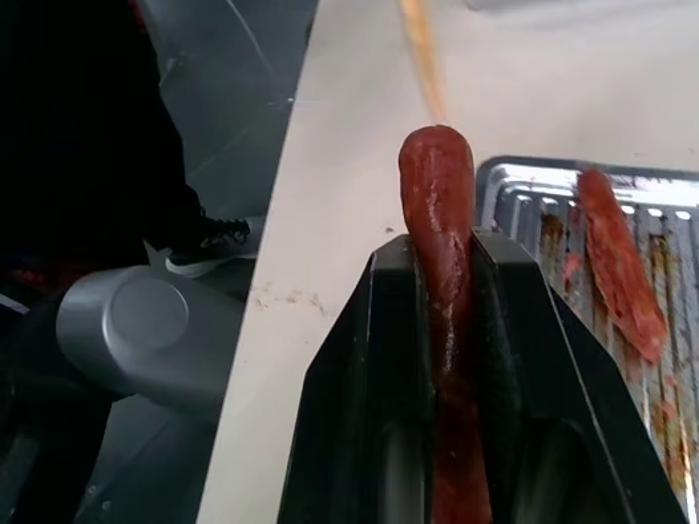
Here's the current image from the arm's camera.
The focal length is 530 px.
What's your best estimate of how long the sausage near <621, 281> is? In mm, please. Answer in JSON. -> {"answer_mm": 93}
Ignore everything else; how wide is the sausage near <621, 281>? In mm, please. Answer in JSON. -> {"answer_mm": 20}
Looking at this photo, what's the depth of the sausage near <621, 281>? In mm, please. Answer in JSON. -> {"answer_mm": 216}
